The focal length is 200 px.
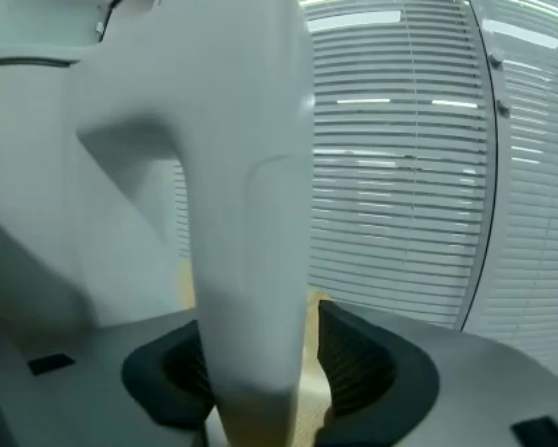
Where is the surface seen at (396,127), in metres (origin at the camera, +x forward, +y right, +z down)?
(0.394, 0.273, -0.217)

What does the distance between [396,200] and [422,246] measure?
12.5 cm

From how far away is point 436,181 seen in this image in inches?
14.63

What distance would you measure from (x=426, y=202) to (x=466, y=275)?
200mm

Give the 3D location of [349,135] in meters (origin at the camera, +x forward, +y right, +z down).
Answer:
(0.447, 0.174, -0.212)

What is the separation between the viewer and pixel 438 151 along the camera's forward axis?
1.178 feet

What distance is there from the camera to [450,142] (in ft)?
1.12

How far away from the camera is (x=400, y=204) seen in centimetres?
41.7

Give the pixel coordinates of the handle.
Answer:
(244,212)

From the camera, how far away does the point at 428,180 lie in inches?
14.95

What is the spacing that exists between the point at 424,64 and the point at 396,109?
0.14 m

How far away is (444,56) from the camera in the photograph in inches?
11.82

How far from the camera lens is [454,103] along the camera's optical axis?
0.32 m

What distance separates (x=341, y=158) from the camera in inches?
18.30
